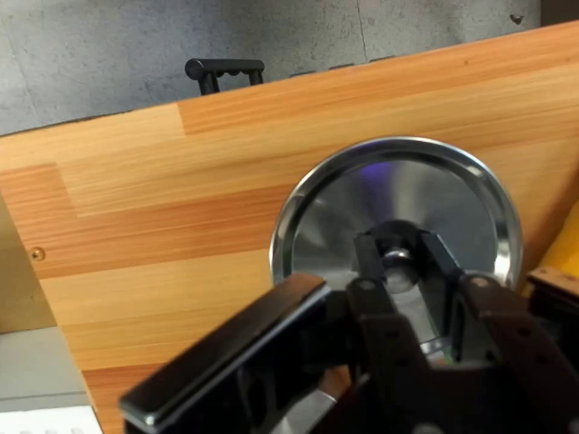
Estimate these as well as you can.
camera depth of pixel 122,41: 81 cm
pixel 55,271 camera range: 25 cm
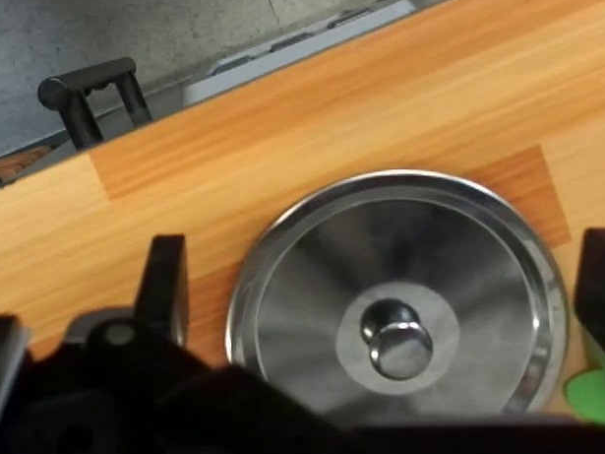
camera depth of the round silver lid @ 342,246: 21 cm
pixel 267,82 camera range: 20 cm
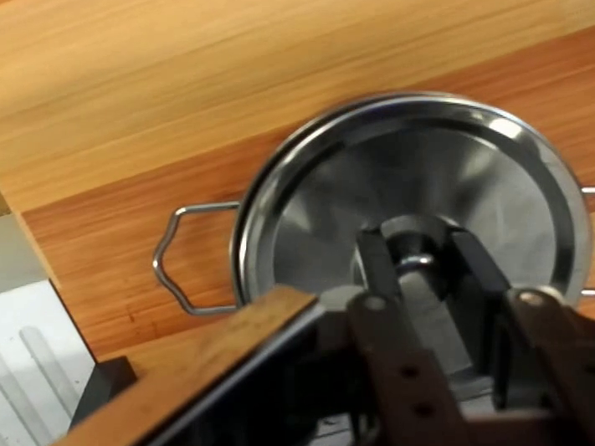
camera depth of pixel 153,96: 19 cm
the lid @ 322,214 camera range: 18 cm
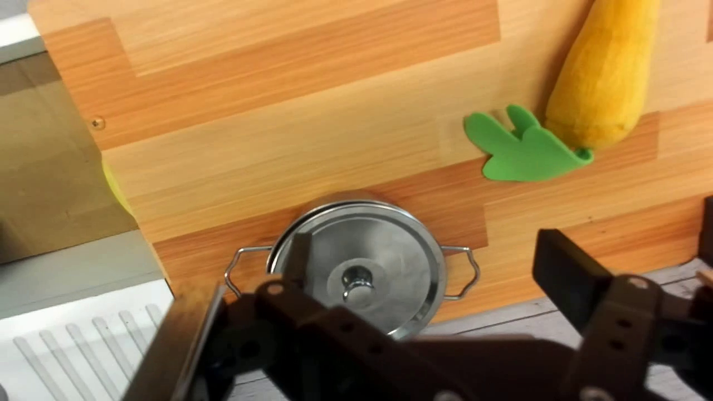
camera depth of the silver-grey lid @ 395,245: 22 cm
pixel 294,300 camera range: 11 cm
